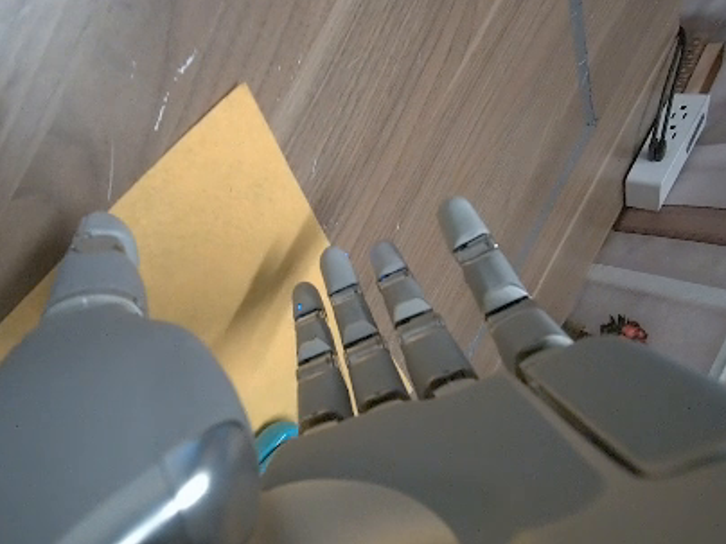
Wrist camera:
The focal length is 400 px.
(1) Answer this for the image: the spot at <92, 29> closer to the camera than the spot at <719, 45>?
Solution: Yes.
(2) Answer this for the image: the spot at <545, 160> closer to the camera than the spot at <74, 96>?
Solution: No.
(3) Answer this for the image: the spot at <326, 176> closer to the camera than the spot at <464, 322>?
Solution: Yes.
